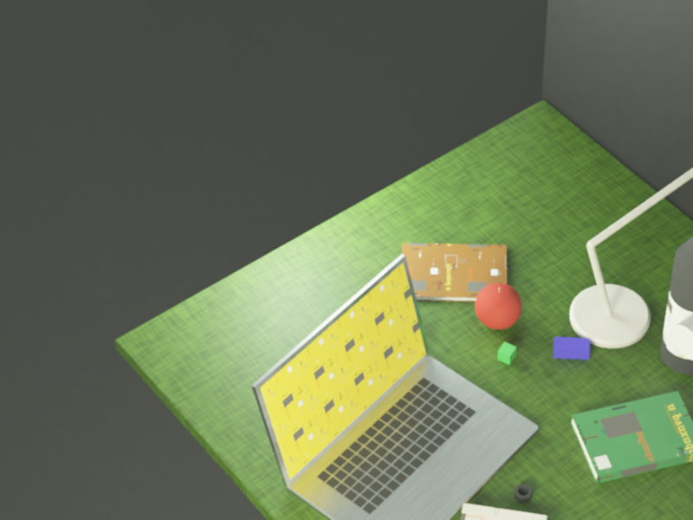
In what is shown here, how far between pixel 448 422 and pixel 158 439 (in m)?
1.249

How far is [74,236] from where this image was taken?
465.0 centimetres

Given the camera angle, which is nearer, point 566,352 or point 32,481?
point 566,352

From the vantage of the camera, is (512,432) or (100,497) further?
(100,497)

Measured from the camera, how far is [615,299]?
329.1cm

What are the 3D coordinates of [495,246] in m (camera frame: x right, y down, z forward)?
(0.259, -0.023, 3.391)

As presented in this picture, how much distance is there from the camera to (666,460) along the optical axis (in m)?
3.062

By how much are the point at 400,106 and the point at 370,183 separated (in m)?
0.284

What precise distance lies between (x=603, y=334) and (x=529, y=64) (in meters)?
1.890

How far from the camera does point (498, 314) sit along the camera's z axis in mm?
3226

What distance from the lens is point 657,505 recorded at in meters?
3.026

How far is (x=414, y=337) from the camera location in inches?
125.19

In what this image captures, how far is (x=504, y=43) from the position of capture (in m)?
5.078

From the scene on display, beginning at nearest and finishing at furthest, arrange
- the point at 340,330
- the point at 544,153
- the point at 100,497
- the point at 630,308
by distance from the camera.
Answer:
1. the point at 340,330
2. the point at 630,308
3. the point at 544,153
4. the point at 100,497

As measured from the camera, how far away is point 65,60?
5.078 meters

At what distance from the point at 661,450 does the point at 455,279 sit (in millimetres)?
491

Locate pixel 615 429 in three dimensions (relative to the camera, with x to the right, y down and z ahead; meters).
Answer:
(0.430, 0.271, 3.103)
